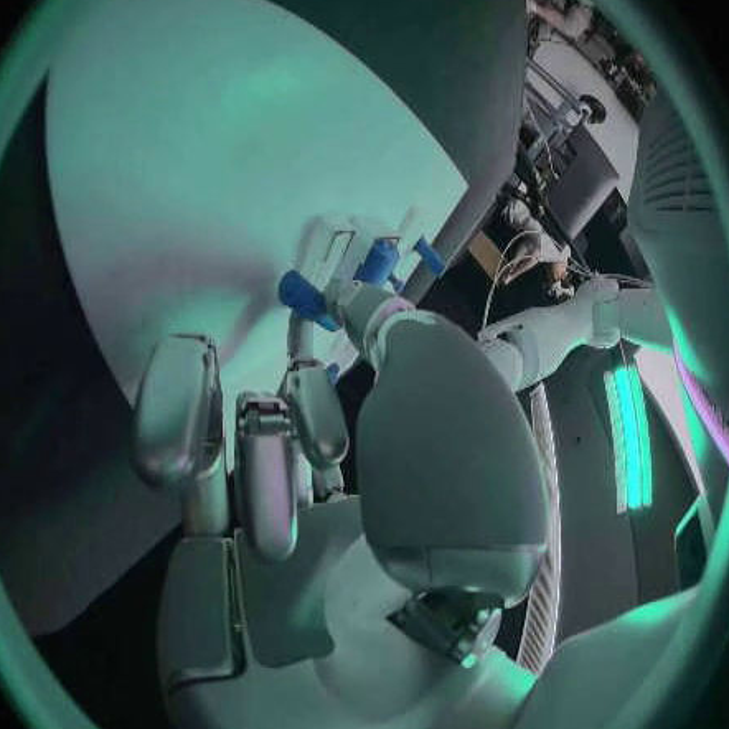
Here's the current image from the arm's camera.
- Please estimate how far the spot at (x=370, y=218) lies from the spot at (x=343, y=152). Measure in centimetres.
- Roughly 5.9 centimetres.
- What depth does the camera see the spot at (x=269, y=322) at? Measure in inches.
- Maybe 5.4 inches.
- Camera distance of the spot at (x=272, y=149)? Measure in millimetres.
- About 63 millimetres.
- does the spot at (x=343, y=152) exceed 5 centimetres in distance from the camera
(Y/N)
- Y.
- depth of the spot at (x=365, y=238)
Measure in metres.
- 0.129 metres or so.
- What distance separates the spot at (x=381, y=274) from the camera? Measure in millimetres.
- Around 149 millimetres.
